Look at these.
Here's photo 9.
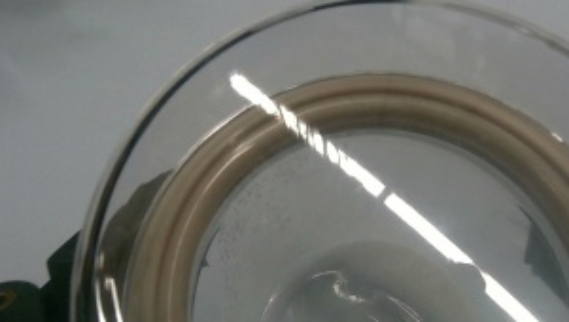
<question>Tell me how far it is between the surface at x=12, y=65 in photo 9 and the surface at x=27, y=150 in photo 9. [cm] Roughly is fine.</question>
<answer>About 7 centimetres</answer>
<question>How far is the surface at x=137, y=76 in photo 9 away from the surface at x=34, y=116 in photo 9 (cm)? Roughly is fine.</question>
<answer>About 6 centimetres</answer>
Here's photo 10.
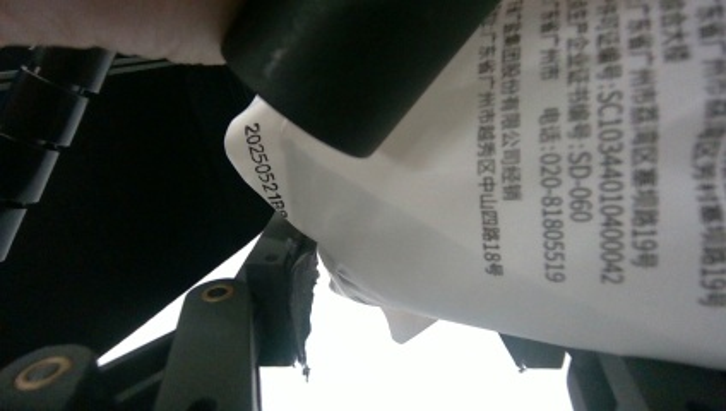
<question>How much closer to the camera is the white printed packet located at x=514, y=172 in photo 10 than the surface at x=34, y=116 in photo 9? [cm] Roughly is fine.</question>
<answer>17 centimetres</answer>
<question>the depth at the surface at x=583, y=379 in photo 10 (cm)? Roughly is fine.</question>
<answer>About 6 centimetres</answer>
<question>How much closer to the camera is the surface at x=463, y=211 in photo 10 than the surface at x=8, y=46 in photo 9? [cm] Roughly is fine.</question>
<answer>20 centimetres</answer>
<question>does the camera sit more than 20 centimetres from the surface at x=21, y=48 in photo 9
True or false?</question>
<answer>True</answer>
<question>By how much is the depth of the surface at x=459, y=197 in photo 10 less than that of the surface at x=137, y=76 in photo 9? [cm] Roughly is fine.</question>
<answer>18 centimetres</answer>
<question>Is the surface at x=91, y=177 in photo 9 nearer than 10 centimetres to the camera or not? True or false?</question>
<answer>False</answer>
